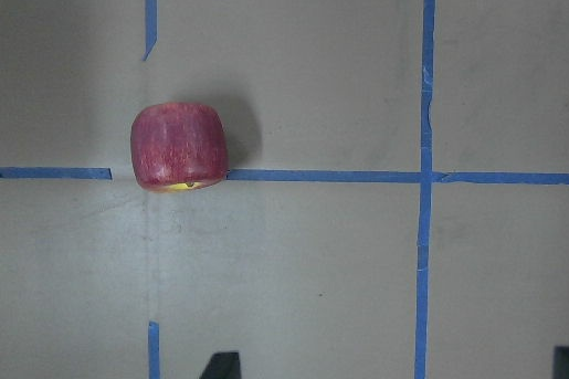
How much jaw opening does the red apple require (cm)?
I'd estimate 7.1 cm.
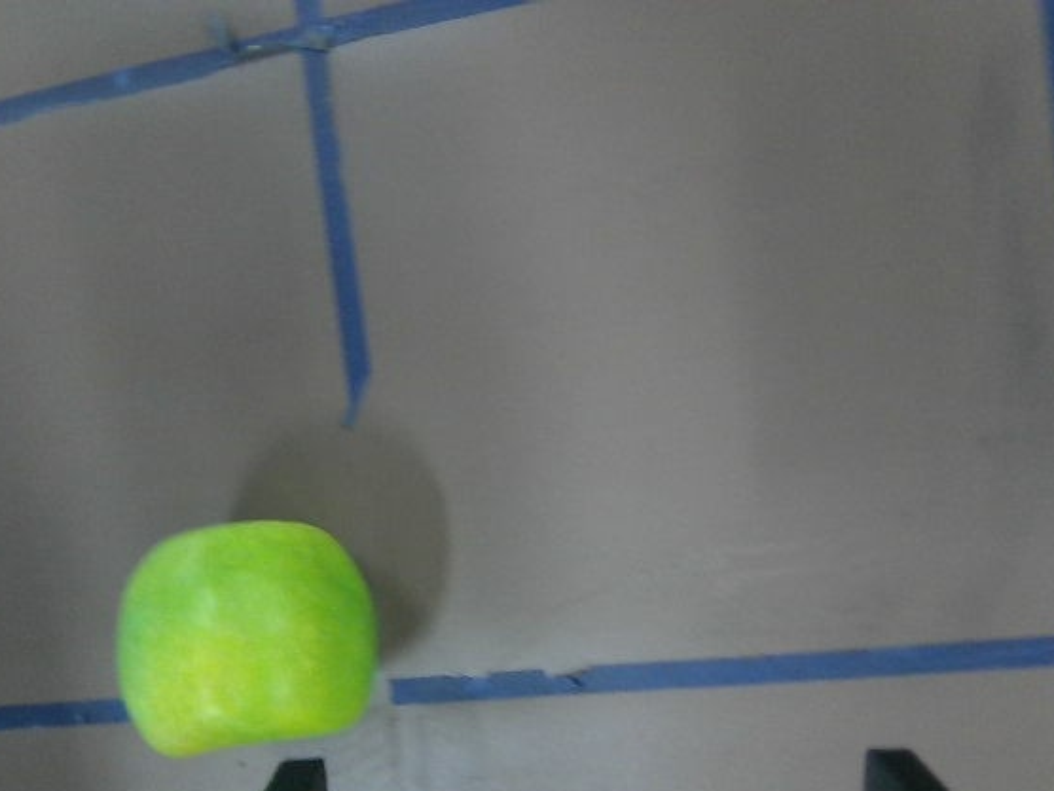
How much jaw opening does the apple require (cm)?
I'd estimate 8.0 cm.
